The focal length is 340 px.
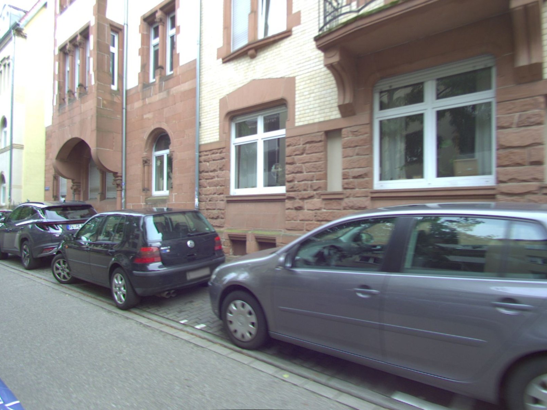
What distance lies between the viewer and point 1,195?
2232 centimetres

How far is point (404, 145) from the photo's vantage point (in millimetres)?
6625

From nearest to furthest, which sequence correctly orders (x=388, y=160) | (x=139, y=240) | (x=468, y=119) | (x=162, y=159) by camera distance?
(x=139, y=240) < (x=388, y=160) < (x=468, y=119) < (x=162, y=159)

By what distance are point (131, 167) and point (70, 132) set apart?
121 inches

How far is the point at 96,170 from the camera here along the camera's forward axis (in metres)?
13.7

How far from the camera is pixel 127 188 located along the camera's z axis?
1158 centimetres

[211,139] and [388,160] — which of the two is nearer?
[388,160]

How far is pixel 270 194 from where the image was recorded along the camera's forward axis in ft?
25.4

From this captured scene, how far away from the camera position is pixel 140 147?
36.4ft

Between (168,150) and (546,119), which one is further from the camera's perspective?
(168,150)

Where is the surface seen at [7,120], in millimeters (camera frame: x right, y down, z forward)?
(-17152, -5320, 21068)

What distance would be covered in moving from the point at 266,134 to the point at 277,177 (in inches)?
43.8

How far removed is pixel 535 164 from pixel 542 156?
13cm

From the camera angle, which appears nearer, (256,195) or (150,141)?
(256,195)

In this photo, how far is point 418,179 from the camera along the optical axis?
238 inches

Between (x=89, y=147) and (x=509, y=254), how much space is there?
14.4 meters

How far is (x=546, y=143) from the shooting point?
4.82 metres

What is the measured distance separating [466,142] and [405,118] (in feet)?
15.6

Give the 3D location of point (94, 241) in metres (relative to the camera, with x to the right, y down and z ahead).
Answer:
(-2.95, 0.59, 5.48)

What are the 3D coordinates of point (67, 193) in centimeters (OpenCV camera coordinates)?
(-921, -49, 1477)

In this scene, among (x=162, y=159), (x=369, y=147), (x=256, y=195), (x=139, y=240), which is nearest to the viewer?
(x=139, y=240)

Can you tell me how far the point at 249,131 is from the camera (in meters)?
9.24

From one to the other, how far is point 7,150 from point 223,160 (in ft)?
65.7
